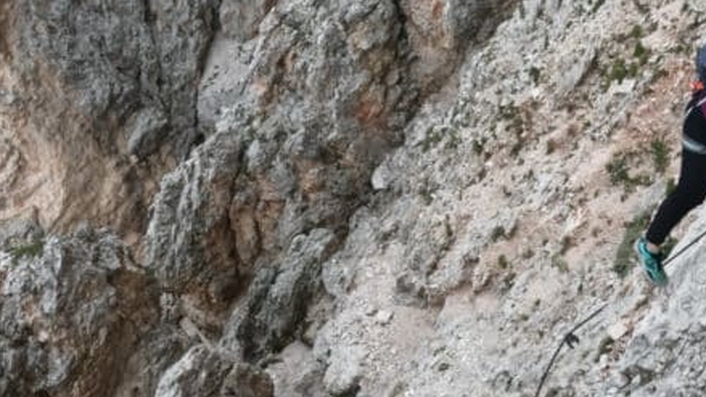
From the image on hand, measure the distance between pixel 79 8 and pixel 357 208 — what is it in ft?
48.3

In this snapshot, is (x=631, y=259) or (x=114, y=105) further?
(x=114, y=105)

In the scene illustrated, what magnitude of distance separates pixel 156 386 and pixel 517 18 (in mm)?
9411

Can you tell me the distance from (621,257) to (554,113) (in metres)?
4.39

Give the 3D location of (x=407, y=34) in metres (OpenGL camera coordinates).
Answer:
(1.19, 3.52, -20.07)

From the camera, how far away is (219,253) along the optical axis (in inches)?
818

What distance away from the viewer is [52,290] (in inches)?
594

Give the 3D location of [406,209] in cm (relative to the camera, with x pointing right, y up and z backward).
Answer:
(103, -20, -1784)

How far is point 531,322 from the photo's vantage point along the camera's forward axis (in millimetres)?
12690

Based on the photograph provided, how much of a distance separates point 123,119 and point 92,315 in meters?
15.6

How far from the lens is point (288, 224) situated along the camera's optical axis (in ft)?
66.4

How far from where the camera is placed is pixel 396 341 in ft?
50.6

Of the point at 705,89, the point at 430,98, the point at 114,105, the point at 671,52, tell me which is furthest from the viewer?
the point at 114,105

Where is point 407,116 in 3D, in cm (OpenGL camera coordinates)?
(119, 176, -2010)

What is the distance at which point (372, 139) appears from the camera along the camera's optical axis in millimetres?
19921

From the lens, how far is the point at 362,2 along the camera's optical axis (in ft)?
65.4

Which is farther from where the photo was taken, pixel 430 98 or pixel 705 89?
pixel 430 98

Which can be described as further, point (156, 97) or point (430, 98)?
point (156, 97)

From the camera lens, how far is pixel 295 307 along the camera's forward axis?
18.3 metres

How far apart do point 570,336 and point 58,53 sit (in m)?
22.5

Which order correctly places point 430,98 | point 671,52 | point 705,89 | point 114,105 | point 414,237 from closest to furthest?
point 705,89
point 671,52
point 414,237
point 430,98
point 114,105

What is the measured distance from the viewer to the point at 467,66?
18891mm

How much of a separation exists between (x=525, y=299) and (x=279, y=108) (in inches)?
355
